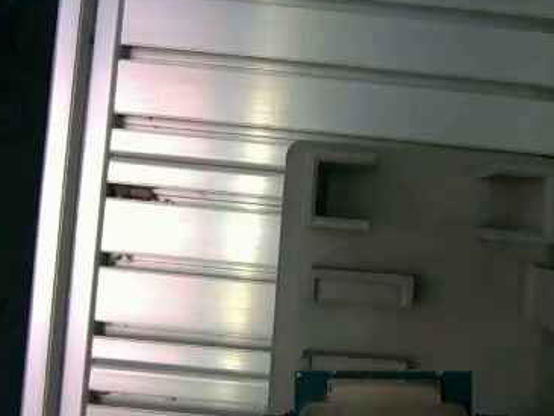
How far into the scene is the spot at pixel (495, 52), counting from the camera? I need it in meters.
0.333 meters
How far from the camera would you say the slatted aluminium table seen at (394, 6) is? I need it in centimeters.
34.0 centimeters
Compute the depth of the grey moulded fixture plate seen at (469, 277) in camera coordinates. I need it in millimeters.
328 millimeters
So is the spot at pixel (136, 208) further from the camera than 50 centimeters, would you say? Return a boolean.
false
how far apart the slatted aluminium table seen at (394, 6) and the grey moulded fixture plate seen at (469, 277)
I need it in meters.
0.161 meters
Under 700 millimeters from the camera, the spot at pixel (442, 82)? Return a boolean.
true
